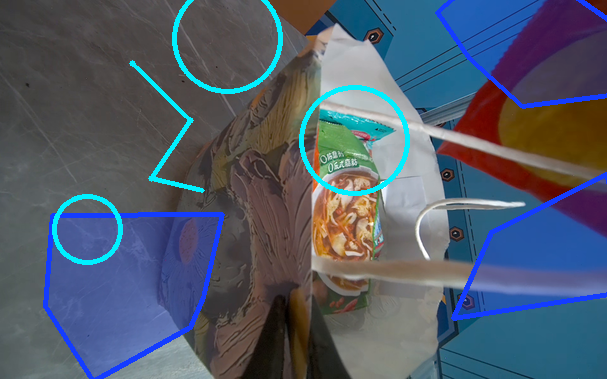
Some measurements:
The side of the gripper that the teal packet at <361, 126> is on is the right.
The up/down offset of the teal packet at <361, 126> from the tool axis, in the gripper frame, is 47 mm up.
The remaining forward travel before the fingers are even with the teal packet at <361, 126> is 129 mm.
